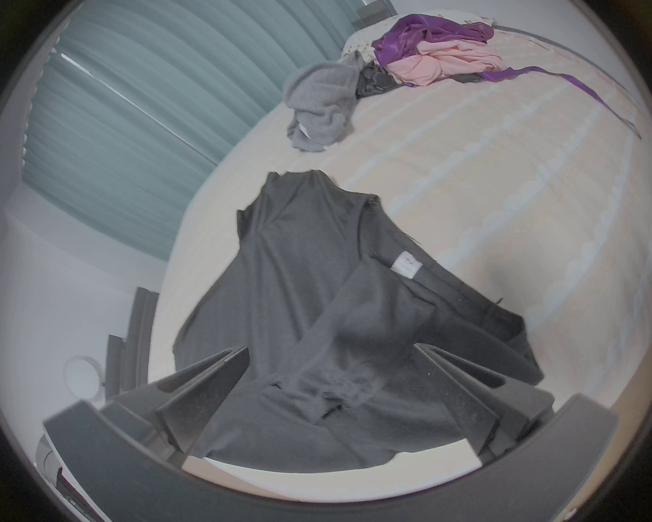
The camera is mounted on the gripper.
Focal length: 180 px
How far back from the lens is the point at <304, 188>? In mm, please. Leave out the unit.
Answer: 260
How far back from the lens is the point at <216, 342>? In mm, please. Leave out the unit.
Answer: 269
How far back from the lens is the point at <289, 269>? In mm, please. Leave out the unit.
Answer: 222
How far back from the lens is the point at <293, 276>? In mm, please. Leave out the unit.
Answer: 214
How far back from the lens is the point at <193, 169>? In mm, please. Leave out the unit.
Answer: 1233
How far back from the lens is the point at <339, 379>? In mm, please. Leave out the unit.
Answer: 131
